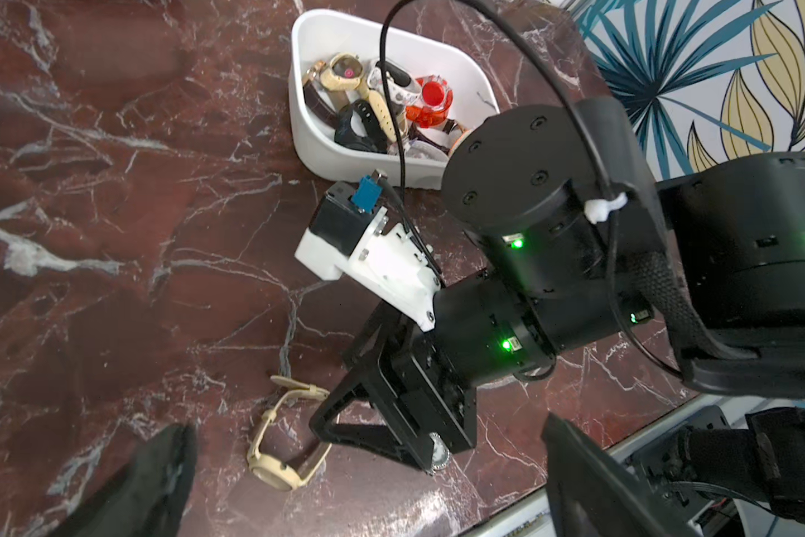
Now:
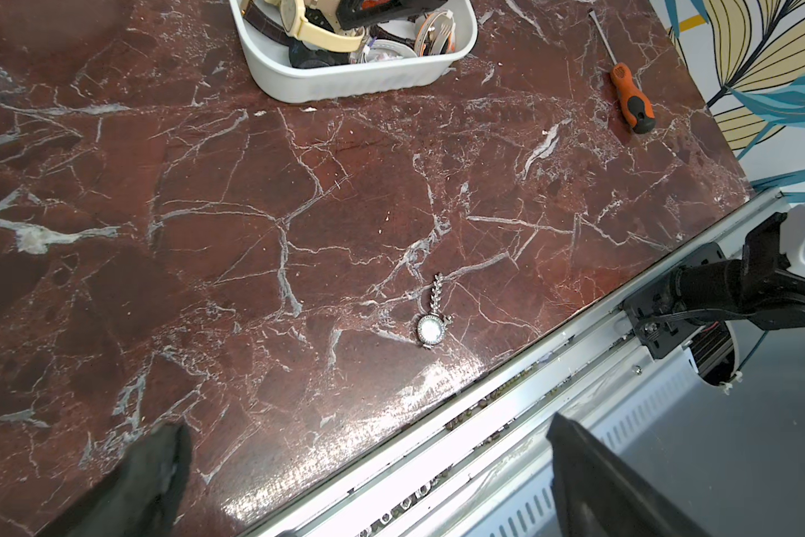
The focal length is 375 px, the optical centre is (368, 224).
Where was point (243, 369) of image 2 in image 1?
[218, 461]
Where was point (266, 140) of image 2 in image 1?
[294, 209]
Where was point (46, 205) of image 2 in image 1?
[52, 224]
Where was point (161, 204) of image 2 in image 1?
[174, 249]
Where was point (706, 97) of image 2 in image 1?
hidden
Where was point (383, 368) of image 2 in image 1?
[376, 490]
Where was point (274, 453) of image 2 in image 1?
out of view
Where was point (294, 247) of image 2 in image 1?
[303, 325]
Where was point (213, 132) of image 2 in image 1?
[245, 190]
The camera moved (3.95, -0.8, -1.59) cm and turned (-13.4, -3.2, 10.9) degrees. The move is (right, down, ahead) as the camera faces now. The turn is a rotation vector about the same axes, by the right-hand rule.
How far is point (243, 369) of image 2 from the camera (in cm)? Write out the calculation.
In image 1: (218, 461)
Lens distortion: small, but non-square pixels can throw off triangulation
Depth by eye ≈ 30.6 cm
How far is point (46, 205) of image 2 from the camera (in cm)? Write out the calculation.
In image 1: (52, 224)
Lens distortion: small
With the camera's turn undone = (52, 224) rotated by (13.4, 3.2, -10.9) degrees = (81, 194)
Parallax in x = 81 − 46 = 35 px
Pixels from centre = 81 − 368 = -287 px
Depth = (focal length × move right − pixels from centre × move ahead) ÷ parallax = (375 × 3.95 − (-287) × (-1.59)) ÷ 35 = (1481.25 − 456.33) ÷ 35 = 1024.92 ÷ 35 = 29.3 cm
